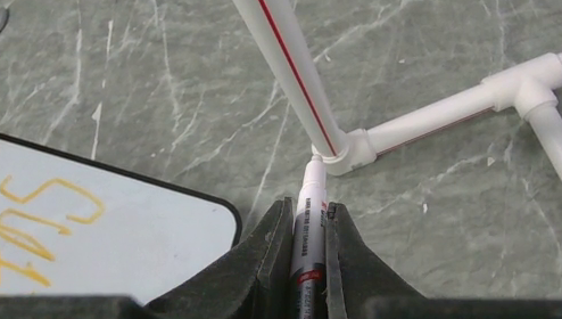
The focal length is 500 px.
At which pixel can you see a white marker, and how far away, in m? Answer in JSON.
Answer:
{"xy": [308, 220], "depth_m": 0.132}

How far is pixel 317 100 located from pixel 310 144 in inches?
6.34

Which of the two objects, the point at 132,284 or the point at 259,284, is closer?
the point at 259,284

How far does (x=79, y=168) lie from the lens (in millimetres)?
433

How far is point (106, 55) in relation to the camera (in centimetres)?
59.2

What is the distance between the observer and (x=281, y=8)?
0.772 ft

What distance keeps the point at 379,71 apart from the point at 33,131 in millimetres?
390

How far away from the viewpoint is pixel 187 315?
0.238 ft

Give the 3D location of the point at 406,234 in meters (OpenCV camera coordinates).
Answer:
(0.112, 0.066, 0.432)

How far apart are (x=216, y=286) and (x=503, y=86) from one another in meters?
0.408

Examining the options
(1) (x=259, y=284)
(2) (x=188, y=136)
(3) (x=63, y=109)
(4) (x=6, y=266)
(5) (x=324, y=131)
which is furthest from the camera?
(3) (x=63, y=109)

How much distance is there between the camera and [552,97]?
1.340 ft

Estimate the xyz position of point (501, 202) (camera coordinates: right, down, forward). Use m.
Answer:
(0.195, 0.038, 0.420)

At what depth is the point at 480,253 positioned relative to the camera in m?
0.410

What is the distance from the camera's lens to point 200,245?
0.438 metres

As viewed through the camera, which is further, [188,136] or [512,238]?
[188,136]

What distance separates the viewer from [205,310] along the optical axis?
7.3 cm

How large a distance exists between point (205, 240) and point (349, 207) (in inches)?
5.22
